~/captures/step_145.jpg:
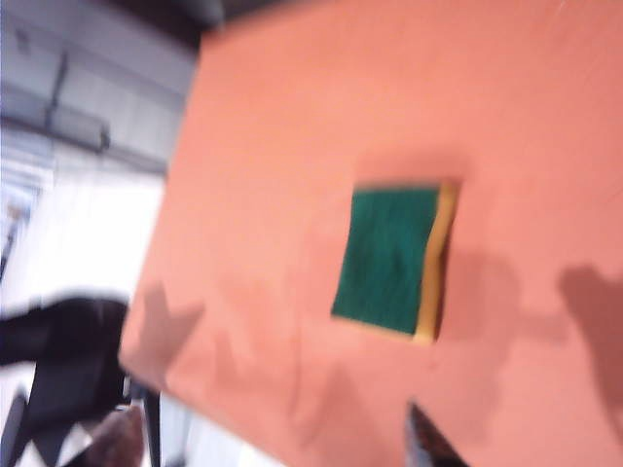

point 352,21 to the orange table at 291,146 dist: 0.13 m
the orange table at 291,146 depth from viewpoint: 0.45 m
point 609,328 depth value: 0.23 m
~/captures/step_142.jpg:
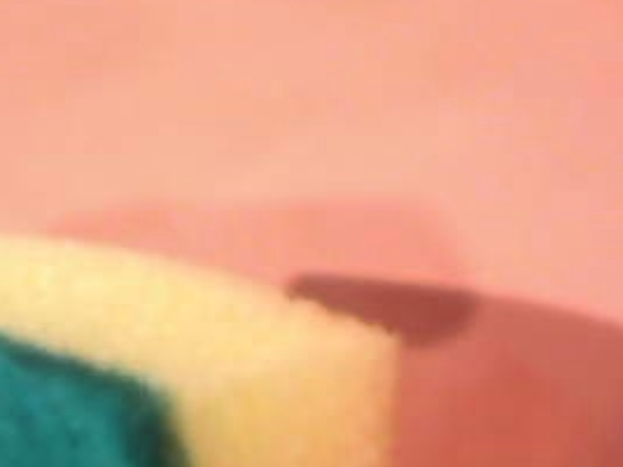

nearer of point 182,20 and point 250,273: point 250,273
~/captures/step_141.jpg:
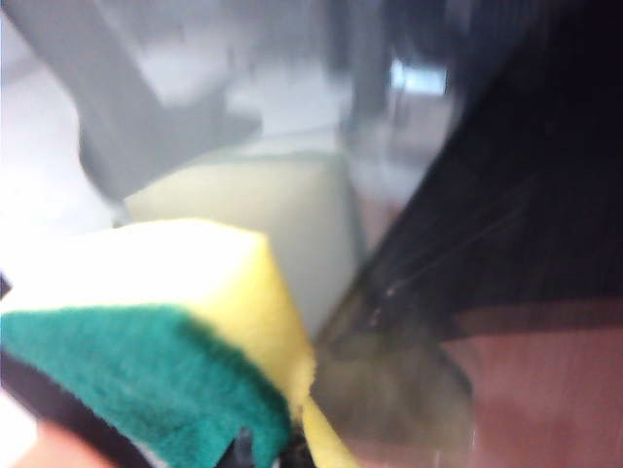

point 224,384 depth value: 0.10 m
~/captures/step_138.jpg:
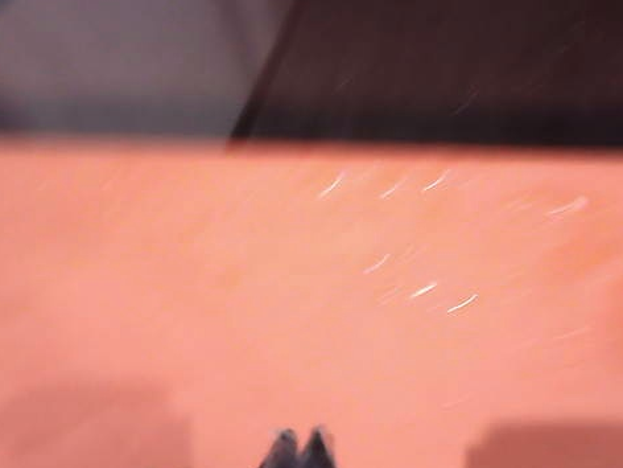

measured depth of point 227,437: 0.32 m
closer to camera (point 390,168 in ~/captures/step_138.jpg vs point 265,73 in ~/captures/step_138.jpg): point 390,168 in ~/captures/step_138.jpg
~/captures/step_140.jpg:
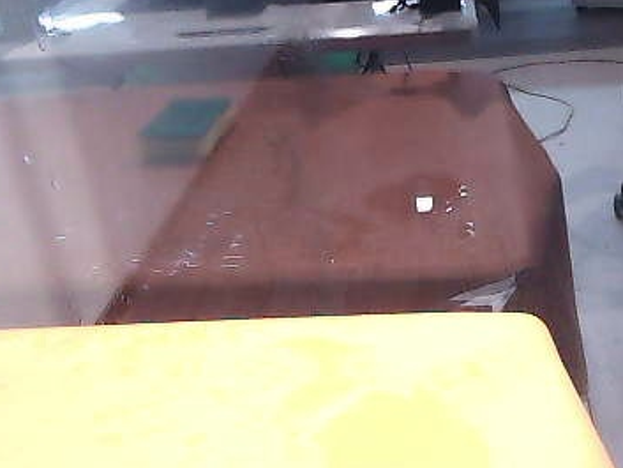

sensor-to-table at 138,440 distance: 0.44 m
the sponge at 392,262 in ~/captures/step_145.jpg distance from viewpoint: 0.30 m
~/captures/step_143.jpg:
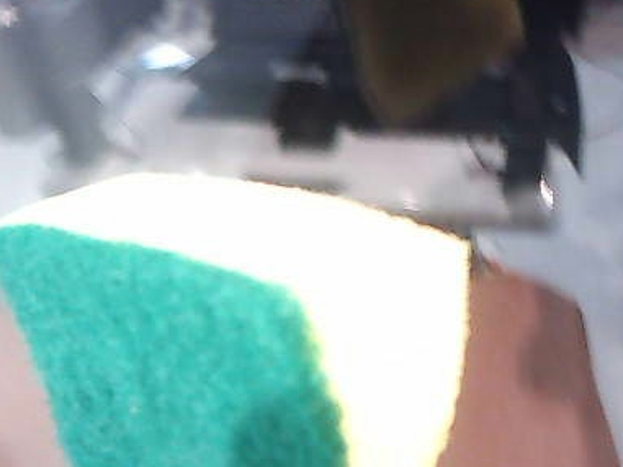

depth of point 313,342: 0.08 m
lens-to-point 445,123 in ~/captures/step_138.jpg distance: 0.43 m
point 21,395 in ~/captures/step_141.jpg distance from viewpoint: 0.54 m
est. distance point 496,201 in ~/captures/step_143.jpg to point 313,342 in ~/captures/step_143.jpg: 0.89 m
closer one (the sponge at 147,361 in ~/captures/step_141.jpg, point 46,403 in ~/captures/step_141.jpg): the sponge at 147,361 in ~/captures/step_141.jpg
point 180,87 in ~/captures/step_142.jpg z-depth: 0.23 m
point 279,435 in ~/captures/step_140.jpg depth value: 0.43 m
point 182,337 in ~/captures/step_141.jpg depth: 0.10 m
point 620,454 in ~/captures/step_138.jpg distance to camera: 0.27 m
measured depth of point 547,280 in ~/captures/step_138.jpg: 0.33 m
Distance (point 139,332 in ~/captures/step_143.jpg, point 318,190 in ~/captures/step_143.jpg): 0.89 m
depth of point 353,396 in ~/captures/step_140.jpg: 0.45 m
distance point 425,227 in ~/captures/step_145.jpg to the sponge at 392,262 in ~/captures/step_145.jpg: 0.03 m
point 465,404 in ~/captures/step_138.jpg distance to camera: 0.30 m
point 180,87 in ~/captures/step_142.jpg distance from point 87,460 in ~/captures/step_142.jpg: 0.15 m
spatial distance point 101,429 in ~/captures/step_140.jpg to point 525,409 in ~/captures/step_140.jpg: 0.23 m
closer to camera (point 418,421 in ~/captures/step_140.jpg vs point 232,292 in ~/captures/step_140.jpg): point 418,421 in ~/captures/step_140.jpg
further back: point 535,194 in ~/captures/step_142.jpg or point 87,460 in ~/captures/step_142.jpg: point 535,194 in ~/captures/step_142.jpg
